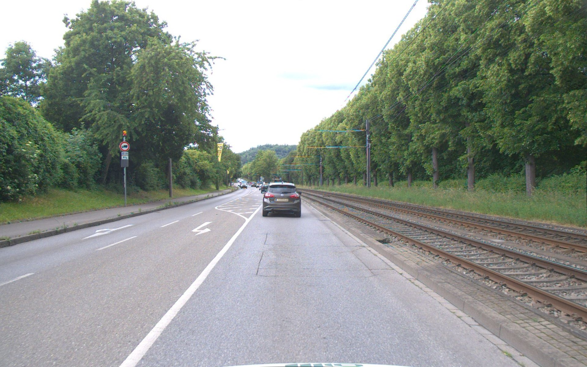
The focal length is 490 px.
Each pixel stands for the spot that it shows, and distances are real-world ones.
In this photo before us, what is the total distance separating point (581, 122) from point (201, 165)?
56.9 m

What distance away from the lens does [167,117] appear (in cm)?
3947

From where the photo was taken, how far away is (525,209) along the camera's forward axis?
20.2 metres

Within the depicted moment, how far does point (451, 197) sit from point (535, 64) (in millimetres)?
8929

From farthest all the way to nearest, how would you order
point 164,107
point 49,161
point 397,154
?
point 397,154 > point 164,107 > point 49,161

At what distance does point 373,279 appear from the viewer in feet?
26.3

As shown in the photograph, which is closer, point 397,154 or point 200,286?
point 200,286

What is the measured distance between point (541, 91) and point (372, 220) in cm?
1120

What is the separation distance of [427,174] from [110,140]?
29.4 metres

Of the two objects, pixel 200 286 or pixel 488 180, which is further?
pixel 488 180

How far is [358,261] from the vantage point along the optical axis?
969cm

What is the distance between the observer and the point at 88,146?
35345 millimetres

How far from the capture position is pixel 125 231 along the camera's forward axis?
16281mm

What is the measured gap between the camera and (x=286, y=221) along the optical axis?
20.0 meters

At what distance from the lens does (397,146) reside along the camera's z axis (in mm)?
51187

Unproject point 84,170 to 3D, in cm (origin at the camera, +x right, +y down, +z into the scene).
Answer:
(-1396, -60, 3219)

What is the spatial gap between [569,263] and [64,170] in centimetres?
2713

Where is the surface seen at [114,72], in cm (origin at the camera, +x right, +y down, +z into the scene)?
(-1342, -749, 3595)

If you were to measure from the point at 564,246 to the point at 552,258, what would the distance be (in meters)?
2.23

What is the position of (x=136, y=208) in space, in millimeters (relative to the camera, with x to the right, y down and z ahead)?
(-9968, 1629, 30374)

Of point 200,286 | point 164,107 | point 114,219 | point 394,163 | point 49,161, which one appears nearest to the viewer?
point 200,286

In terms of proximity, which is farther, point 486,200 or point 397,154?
point 397,154

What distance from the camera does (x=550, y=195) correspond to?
21.0 metres
